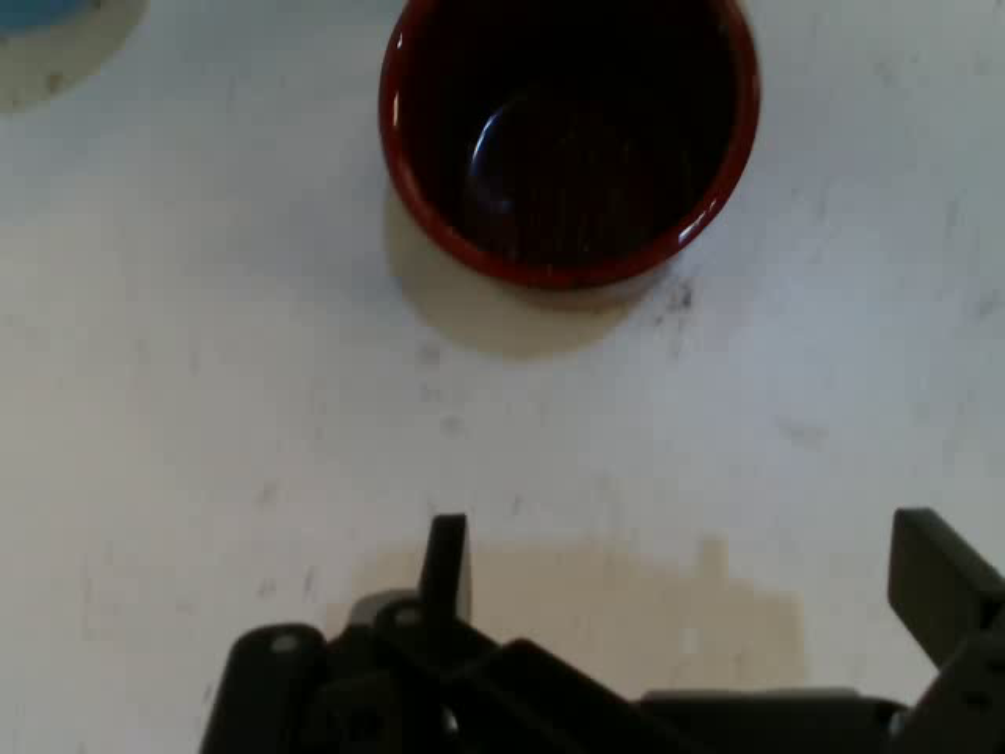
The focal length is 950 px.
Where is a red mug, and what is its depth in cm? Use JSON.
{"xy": [567, 140], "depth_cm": 33.4}
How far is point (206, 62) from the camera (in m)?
0.360
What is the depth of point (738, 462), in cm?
32.4
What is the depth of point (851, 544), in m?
0.318
